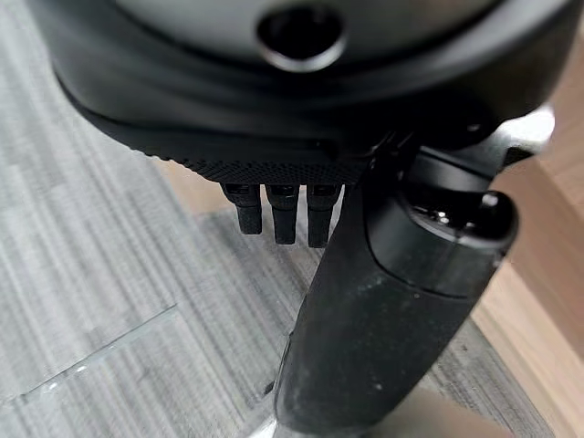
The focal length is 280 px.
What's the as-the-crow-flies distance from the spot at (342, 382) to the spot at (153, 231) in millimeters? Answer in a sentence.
Measured in 3D, the distance from the spot at (342, 382) to the spot at (153, 231) is 610 millimetres.
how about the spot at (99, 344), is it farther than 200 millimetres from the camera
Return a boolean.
True
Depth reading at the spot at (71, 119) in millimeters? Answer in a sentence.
By my estimate, the spot at (71, 119) is 635 millimetres from the camera.
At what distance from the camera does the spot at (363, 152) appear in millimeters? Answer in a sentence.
The spot at (363, 152) has a depth from the camera of 64 millimetres.
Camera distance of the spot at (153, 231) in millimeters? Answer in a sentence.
The spot at (153, 231) is at a depth of 592 millimetres.
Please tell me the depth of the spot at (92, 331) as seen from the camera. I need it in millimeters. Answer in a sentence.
The spot at (92, 331) is at a depth of 540 millimetres.
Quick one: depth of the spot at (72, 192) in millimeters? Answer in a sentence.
The spot at (72, 192) appears at a camera distance of 596 millimetres.
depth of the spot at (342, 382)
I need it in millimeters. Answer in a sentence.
The spot at (342, 382) has a depth from the camera of 82 millimetres.
